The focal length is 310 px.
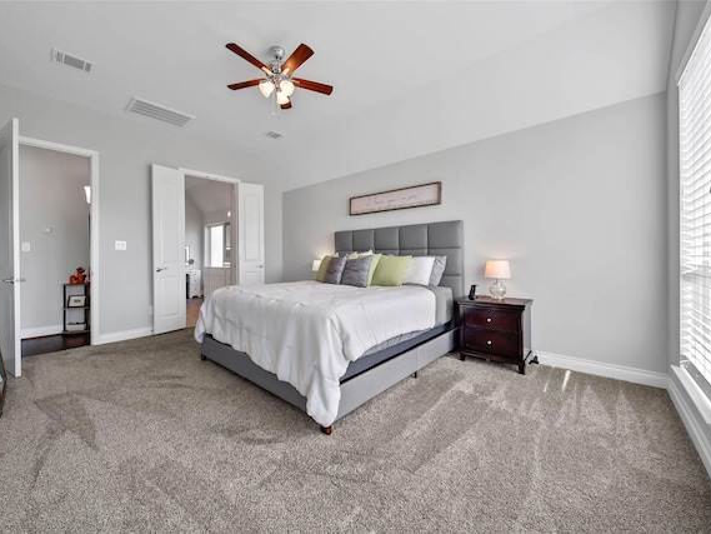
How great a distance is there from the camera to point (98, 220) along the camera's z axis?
146 inches

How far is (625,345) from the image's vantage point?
8.97ft

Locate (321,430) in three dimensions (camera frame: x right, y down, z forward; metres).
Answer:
(-0.21, 1.01, 1.88)

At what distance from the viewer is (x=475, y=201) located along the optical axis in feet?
11.6

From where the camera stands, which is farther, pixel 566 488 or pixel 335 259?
pixel 335 259

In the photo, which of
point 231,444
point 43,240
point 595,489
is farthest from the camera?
point 43,240

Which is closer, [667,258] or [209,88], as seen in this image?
[667,258]

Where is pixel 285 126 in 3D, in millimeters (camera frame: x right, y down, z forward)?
(-981, -1941, 4227)

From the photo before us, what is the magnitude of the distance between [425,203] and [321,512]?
3.35m

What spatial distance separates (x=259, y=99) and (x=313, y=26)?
4.34ft

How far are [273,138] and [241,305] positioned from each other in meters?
3.09

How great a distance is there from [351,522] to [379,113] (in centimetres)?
381

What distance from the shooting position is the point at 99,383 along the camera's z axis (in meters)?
2.53

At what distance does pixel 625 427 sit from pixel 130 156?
5658 millimetres

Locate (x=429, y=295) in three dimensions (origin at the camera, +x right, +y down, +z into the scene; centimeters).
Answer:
(71, 28, 300)

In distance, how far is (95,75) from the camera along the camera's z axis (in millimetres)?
3032

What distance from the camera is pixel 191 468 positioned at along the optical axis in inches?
60.1

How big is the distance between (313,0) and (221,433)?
2997 mm

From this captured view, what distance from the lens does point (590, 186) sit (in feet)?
9.41

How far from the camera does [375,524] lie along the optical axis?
4.05 feet

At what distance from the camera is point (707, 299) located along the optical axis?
6.27 feet

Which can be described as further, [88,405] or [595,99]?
[595,99]

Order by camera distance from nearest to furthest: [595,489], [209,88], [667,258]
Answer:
[595,489], [667,258], [209,88]
